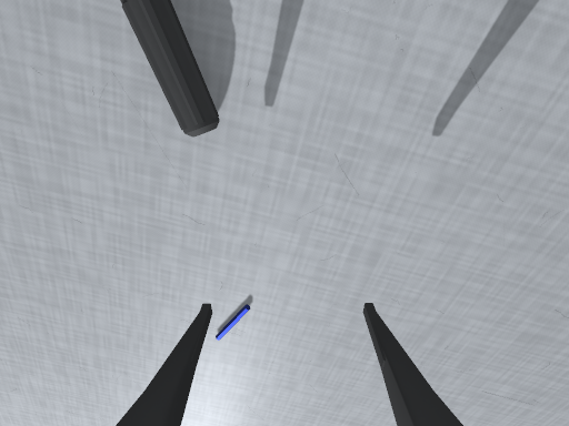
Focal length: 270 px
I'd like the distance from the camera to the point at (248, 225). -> 17.6 centimetres
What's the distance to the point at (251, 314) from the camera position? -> 21.2 centimetres
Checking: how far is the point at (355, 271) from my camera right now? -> 18.6 centimetres
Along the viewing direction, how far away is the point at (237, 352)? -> 23.4 centimetres
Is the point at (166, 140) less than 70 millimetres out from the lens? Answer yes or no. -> No
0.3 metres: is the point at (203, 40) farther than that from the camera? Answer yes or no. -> No
